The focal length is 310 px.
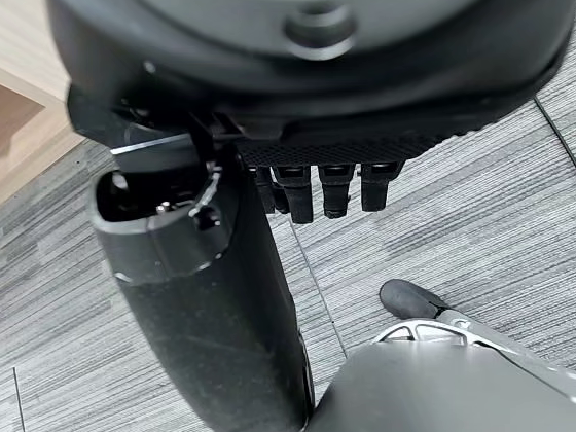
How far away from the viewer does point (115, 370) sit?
830mm

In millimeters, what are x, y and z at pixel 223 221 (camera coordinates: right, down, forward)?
(-13, 1, 65)

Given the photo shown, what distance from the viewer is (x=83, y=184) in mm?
1018

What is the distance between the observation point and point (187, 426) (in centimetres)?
71.2

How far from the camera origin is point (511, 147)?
1.850 ft

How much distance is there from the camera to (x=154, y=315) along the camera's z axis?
0.069 metres

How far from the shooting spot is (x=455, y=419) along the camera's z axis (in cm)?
8.9

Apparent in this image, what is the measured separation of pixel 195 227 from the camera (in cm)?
6.2

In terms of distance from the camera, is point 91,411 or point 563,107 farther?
point 91,411

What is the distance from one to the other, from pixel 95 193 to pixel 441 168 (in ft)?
2.089

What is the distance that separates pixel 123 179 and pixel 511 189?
2.136 feet

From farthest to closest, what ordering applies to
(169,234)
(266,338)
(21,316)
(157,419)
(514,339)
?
(21,316)
(157,419)
(514,339)
(266,338)
(169,234)

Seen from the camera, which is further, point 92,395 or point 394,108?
point 92,395

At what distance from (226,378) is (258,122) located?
63mm

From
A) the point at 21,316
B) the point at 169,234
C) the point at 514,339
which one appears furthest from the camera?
the point at 21,316

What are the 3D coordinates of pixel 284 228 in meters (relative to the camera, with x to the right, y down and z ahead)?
(-0.007, 0.030, 0.707)

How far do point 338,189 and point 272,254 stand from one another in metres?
0.077

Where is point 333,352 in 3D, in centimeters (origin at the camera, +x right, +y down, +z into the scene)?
(9.4, 27.8, 61.7)

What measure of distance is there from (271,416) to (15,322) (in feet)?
4.445

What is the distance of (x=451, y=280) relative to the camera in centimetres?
56.1

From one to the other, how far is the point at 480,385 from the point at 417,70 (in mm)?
115

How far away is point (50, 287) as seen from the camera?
1004 mm
